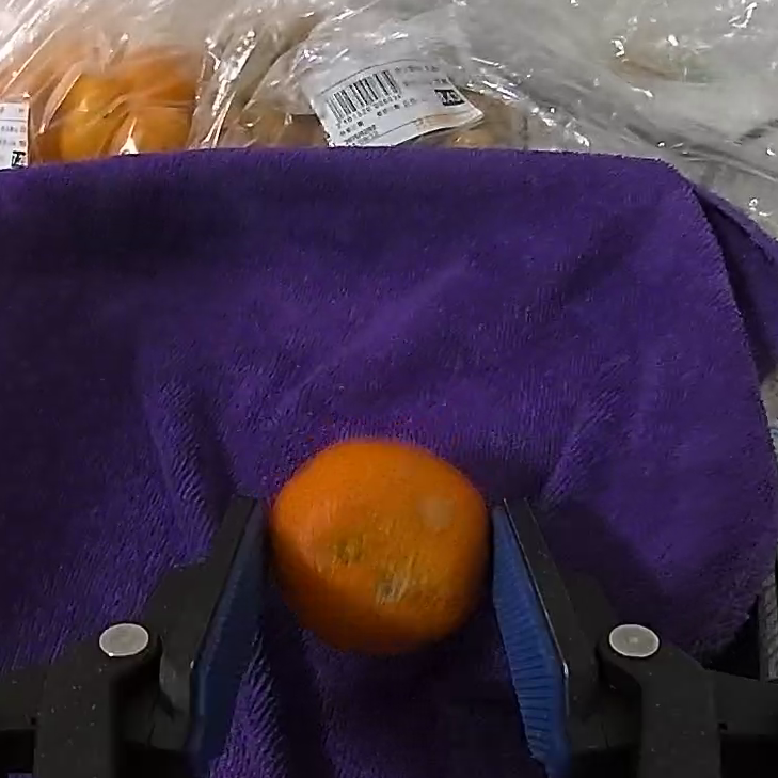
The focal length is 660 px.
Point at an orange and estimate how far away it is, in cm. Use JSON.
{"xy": [379, 535], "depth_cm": 10.1}
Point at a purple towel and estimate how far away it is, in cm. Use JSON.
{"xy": [89, 351], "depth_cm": 18.5}
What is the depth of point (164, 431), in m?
0.163
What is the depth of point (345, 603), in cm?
9.9
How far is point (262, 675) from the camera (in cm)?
11.8
